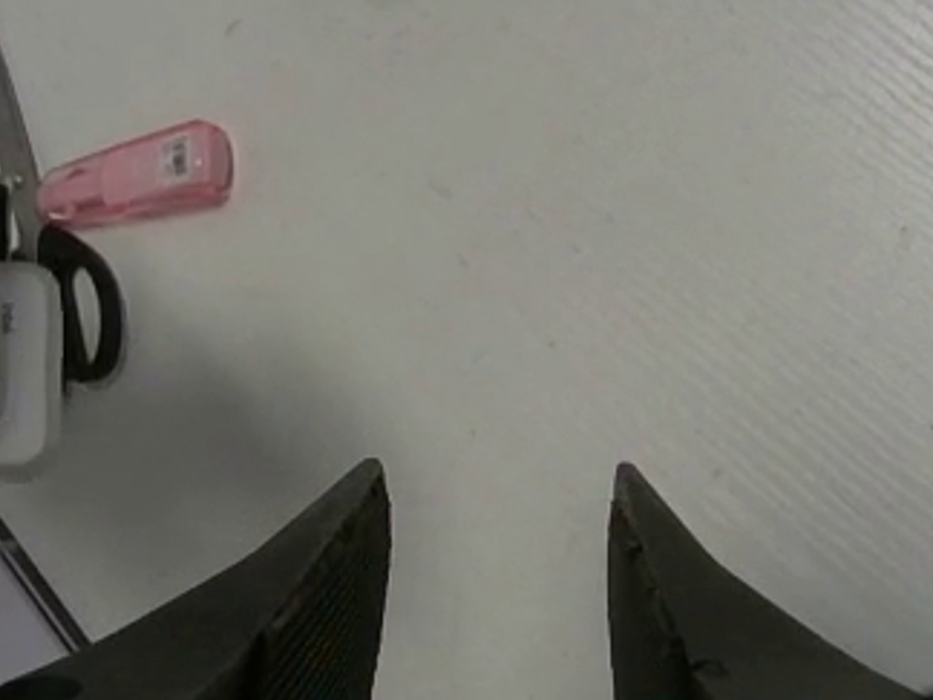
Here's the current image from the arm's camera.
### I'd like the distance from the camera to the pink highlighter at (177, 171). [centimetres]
37.1

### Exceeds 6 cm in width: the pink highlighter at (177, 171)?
nope

